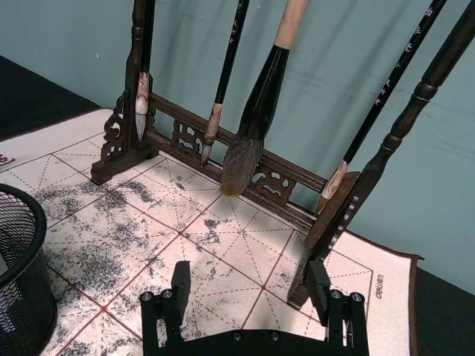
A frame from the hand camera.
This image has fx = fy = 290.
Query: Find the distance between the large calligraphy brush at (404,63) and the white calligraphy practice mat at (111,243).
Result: 27.5 centimetres.
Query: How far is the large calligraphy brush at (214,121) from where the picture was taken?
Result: 26.5 centimetres.
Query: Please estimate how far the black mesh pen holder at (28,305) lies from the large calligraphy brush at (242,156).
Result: 17.4 centimetres.
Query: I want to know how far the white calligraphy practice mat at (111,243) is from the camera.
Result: 27.3 centimetres.
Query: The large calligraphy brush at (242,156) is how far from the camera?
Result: 24.7 centimetres.
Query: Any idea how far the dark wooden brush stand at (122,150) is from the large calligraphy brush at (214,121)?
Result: 13.7 centimetres.
